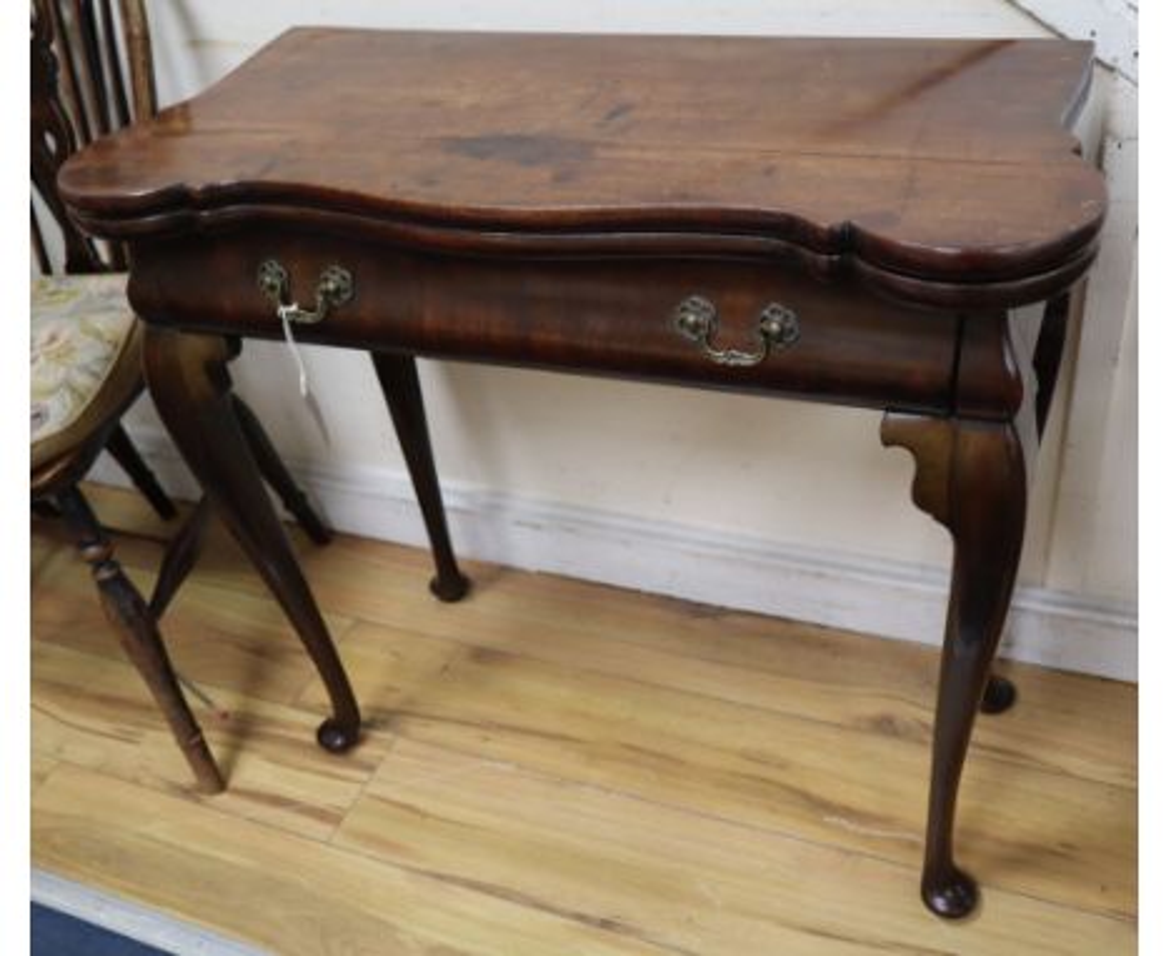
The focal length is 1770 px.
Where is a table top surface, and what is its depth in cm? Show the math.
Location: (631, 141)
Edge pixels: (76, 156), (1074, 148)
Size in the image = sqrt((1074 - 76)**2 + (156 - 148)**2) = 998 px
Actual size ~ 79.8 cm
Depth = focal length * actual size / size in the image = 1770 * 79.8 / 998 = 141.5 cm
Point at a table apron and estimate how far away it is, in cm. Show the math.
Location: (566, 311)
Edge pixels: (138, 274), (957, 349)
Size in the image = sqrt((957 - 138)**2 + (349 - 274)**2) = 822 px
Actual size ~ 63.6 cm
Depth = focal length * actual size / size in the image = 1770 * 63.6 / 822 = 136.9 cm
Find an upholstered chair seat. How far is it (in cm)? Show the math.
Location: (78, 359)
Edge pixels: (58, 456), (93, 276)
Size in the image = sqrt((93 - 58)**2 + (456 - 276)**2) = 183 px
Actual size ~ 18.5 cm
Depth = focal length * actual size / size in the image = 1770 * 18.5 / 183 = 178.9 cm
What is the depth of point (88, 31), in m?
1.81
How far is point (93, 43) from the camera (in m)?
1.82
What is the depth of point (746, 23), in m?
1.65
